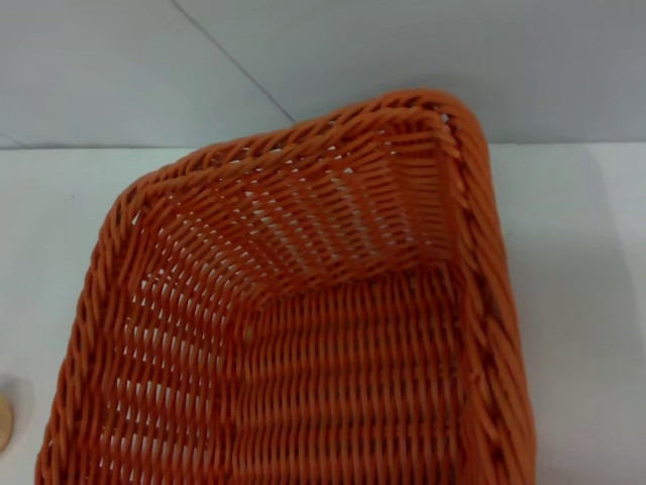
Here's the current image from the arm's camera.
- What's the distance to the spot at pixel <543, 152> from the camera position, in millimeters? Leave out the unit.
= 342
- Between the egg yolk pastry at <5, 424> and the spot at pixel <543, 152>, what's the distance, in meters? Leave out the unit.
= 0.409
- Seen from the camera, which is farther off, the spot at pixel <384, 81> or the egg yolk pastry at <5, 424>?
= egg yolk pastry at <5, 424>
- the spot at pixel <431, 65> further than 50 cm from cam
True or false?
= false
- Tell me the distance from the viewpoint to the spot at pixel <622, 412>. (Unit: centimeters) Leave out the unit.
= 26.7
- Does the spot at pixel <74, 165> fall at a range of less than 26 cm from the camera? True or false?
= false
